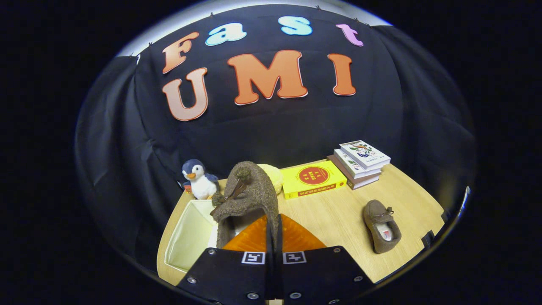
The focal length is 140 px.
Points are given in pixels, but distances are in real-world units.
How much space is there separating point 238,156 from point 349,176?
579 mm

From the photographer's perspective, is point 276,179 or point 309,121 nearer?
point 276,179

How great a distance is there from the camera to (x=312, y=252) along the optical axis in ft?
0.21

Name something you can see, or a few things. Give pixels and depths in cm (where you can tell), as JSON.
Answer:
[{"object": "wooden table", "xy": [338, 216], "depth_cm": 39.0}, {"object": "brown fuzzy shoe", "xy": [247, 196]}]

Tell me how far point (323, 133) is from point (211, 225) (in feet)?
2.40

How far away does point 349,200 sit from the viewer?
44.3cm

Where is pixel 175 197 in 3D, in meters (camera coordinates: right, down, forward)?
(-0.794, 0.360, 0.853)

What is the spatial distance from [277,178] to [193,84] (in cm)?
67.8

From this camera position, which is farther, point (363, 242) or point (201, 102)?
point (201, 102)

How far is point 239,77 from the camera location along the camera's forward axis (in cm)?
53.0

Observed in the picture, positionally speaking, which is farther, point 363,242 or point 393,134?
point 393,134

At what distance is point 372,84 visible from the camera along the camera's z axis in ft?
1.93

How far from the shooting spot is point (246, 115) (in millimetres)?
645

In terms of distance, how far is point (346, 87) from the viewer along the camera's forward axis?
1.967 ft

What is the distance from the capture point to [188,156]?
768 mm

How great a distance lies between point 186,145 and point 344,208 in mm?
894

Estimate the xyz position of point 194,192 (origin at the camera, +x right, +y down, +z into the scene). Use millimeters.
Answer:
(-354, 176, 521)

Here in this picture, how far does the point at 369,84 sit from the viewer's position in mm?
588
